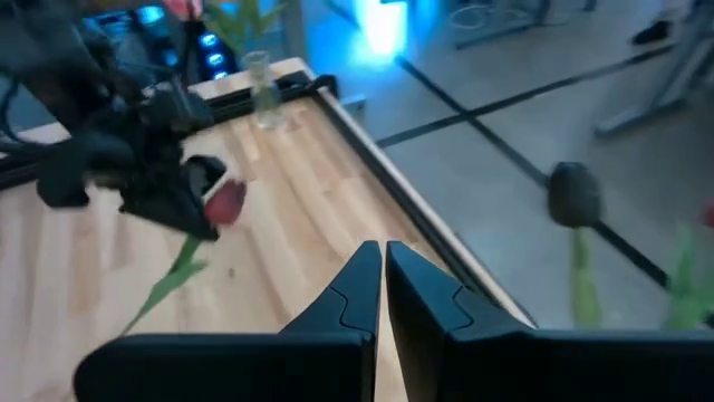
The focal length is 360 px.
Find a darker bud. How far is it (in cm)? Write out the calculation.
Location: (573, 188)
Opposite edges: (575, 162), (575, 227)
Apparent size = 227 - 162 = 65 px
Real size: about 4.2 cm
Depth = focal length * real size / apparent size = 360 * 4.2 / 65 = 23.3 cm
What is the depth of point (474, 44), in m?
2.739
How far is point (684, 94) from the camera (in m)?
2.097
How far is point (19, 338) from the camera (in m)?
0.465
